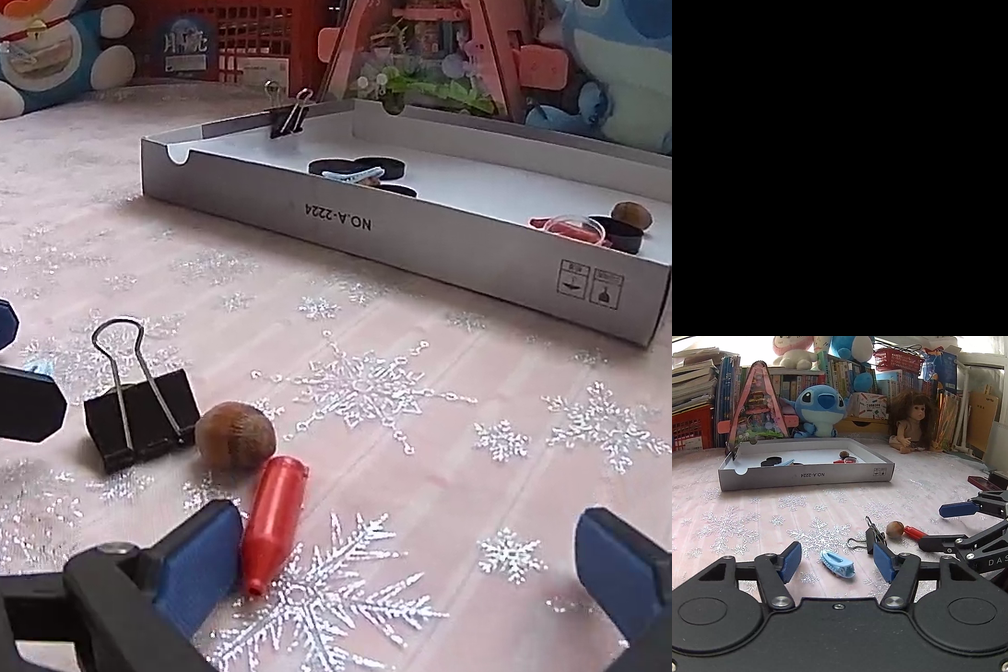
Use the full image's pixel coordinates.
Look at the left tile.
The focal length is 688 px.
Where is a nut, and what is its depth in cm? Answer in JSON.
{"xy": [235, 436], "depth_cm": 18.1}
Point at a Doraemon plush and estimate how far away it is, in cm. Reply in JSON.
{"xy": [31, 9], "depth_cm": 59.8}
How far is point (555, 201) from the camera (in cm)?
42.9
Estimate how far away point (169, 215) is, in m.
0.361
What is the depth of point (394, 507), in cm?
18.3
